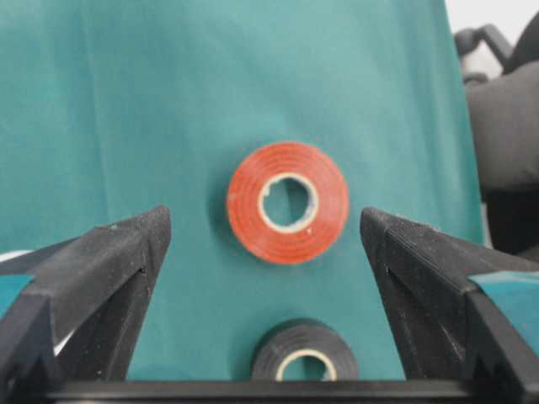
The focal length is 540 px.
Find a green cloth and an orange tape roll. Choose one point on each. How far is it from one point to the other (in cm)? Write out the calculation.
Green cloth: pixel (136, 103), depth: about 33.7 cm
Orange tape roll: pixel (295, 243), depth: about 32.9 cm
Difference in the image plane: about 13.3 cm
Depth difference = 33.7 - 32.9 = 0.8 cm
Total distance = sqrt(difference in the image plane^2 + depth difference^2) = sqrt(13.3^2 + 0.8^2) = 13.3 cm
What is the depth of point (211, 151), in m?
0.342
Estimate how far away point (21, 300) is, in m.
0.091
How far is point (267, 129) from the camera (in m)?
0.345
